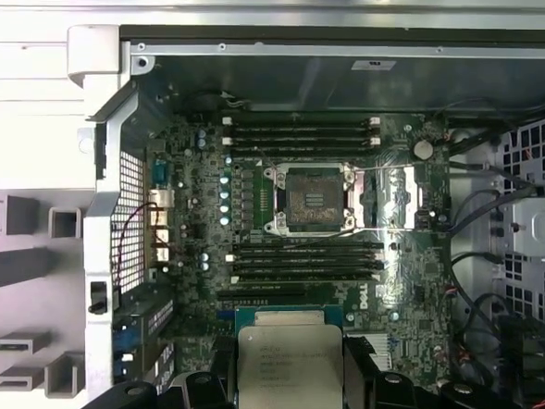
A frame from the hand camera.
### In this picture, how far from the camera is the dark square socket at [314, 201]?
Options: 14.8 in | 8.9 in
14.8 in

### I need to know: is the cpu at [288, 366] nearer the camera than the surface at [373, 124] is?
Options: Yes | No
Yes

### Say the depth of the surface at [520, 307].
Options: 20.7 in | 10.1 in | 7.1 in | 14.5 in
14.5 in

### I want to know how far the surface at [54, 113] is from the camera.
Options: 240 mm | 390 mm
390 mm

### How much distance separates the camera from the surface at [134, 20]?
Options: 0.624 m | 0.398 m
0.398 m

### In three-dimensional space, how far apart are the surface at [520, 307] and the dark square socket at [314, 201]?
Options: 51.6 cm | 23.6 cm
23.6 cm

